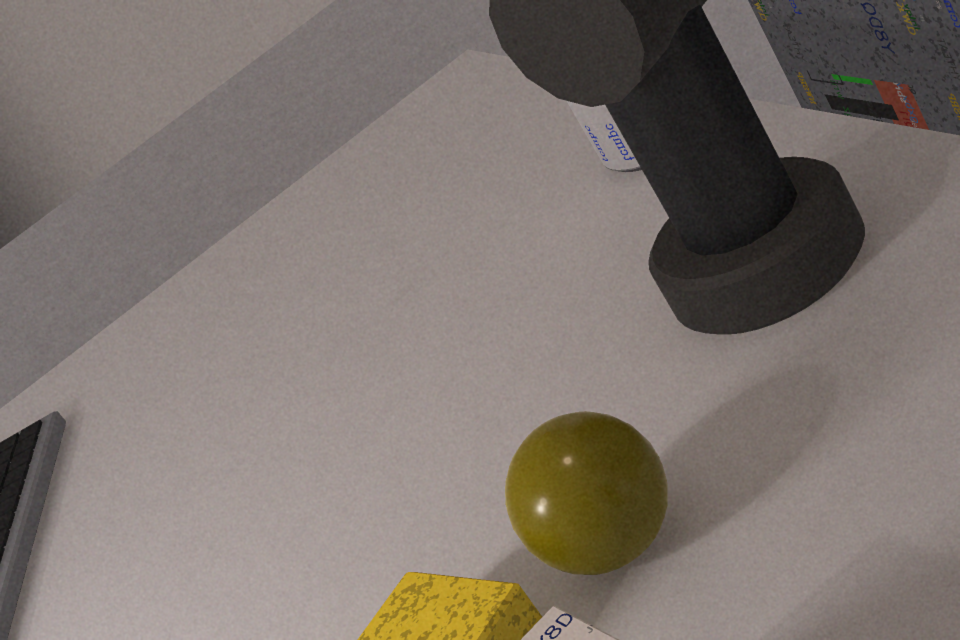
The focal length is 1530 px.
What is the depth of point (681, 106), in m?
0.68
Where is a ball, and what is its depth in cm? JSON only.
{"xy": [586, 493], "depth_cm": 59.6}
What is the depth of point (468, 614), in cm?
61.2
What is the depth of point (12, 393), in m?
3.71
